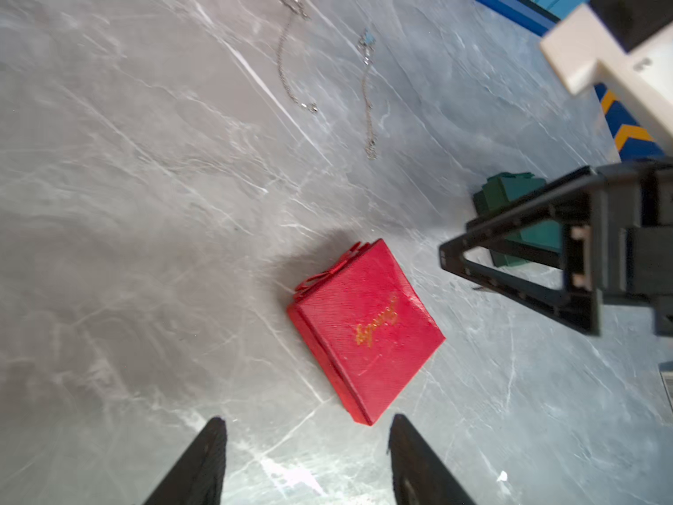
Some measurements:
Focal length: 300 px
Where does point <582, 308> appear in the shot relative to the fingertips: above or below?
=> above
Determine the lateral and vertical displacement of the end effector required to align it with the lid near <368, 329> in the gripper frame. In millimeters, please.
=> 39 millimeters to the right / 39 millimeters down
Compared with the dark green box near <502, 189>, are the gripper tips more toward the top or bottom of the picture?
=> bottom
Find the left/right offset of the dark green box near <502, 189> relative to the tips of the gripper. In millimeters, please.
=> 197 millimeters to the right
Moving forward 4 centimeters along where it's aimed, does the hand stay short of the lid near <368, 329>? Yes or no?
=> yes
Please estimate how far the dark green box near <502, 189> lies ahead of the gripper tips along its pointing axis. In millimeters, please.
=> 243 millimeters
